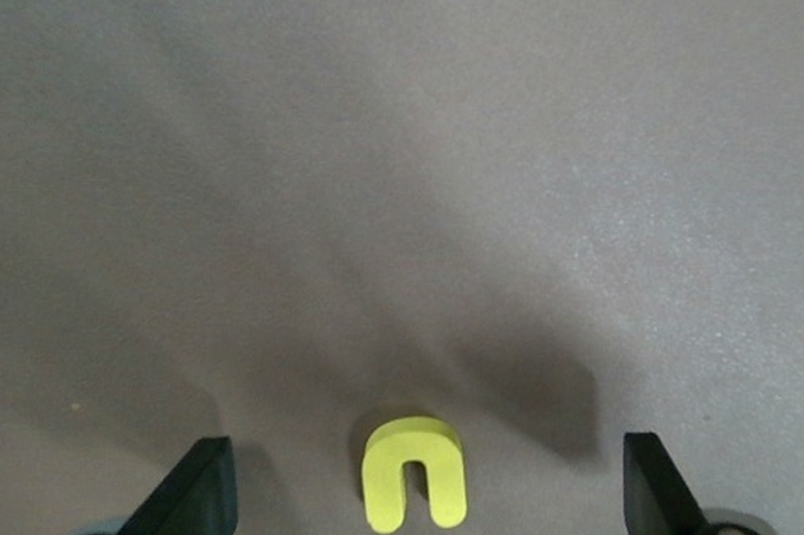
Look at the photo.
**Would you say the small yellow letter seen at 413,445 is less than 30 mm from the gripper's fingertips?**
Yes

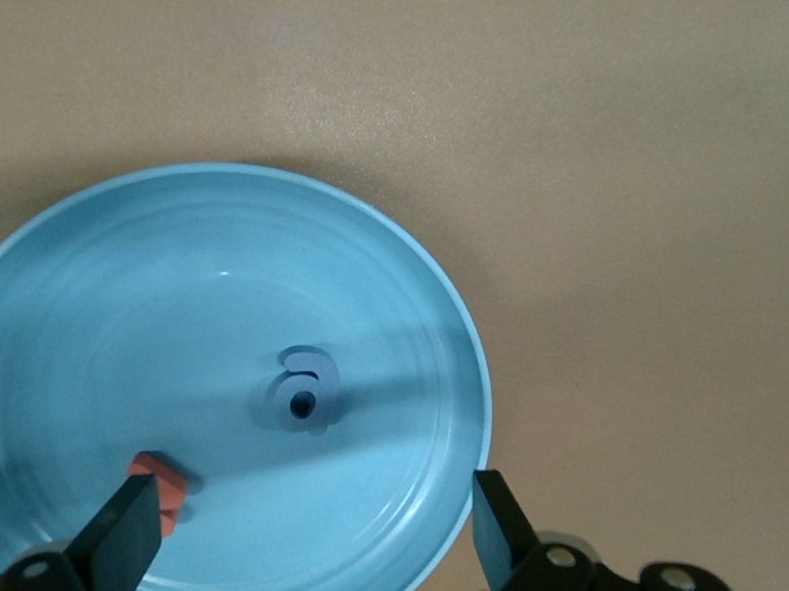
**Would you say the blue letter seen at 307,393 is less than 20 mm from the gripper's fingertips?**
No

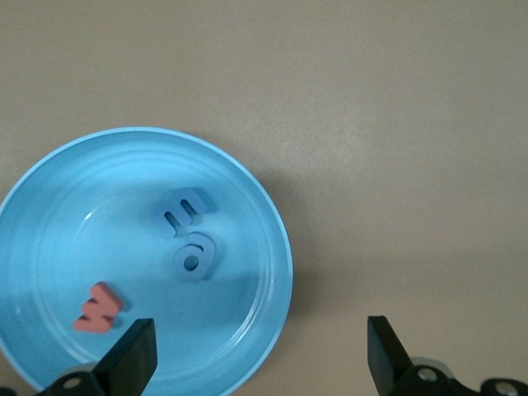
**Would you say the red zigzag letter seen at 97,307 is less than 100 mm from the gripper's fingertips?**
No

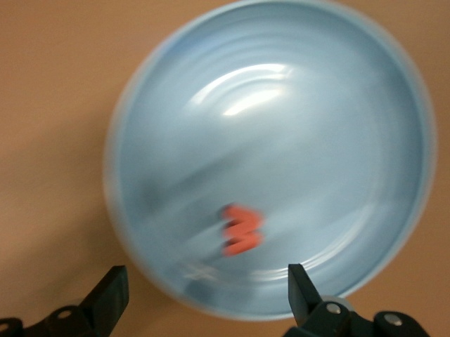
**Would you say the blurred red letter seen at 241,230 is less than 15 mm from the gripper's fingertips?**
No

